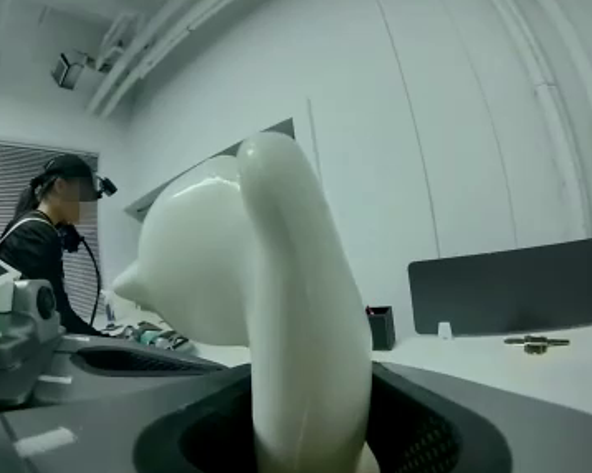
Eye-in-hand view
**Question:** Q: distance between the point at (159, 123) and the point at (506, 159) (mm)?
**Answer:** 2270 millimeters or so.

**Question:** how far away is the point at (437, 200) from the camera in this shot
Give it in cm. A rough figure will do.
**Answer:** Somewhere near 84 centimeters.

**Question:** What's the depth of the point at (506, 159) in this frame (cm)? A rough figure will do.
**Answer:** Estimated at 69 centimeters.

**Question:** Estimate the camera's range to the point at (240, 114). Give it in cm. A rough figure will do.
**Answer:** Roughly 134 centimeters.

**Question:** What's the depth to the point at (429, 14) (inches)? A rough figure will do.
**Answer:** Roughly 31 inches.

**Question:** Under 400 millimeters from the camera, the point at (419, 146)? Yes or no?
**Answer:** no

